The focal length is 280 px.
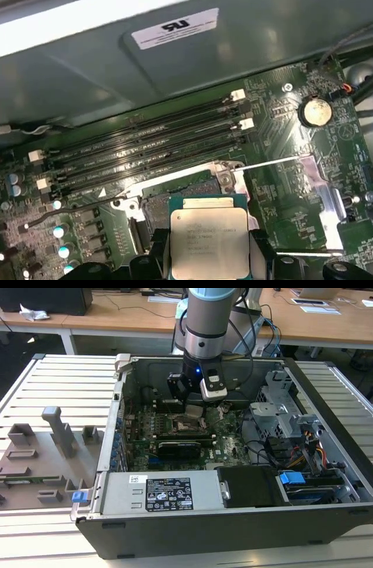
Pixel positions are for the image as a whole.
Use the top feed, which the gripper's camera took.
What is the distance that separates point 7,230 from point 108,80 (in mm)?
159

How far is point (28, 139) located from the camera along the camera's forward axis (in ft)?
0.67

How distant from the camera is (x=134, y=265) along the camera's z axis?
0.12 m

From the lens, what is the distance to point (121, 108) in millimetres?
199

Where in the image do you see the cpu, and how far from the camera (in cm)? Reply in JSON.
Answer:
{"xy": [208, 243], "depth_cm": 15.2}

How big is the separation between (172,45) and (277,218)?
15.2cm

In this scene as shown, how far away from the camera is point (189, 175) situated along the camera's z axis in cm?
20.4

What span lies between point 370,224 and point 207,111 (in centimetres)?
14.6

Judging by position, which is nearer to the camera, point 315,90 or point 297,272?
point 297,272

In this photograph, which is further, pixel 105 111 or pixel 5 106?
pixel 105 111

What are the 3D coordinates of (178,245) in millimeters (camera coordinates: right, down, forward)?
(-4, 58, 153)

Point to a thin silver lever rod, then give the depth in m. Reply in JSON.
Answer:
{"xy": [277, 161], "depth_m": 0.203}

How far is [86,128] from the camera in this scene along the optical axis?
0.21 metres

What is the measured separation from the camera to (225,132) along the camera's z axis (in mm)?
202

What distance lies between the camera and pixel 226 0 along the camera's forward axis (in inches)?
3.33

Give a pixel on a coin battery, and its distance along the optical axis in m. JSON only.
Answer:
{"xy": [314, 110], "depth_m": 0.197}

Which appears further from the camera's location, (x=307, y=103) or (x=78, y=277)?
(x=307, y=103)

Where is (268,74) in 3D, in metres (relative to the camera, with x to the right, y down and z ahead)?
(0.062, -0.049, 0.204)

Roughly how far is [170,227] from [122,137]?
8.2cm

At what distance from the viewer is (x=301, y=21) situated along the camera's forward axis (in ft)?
0.41
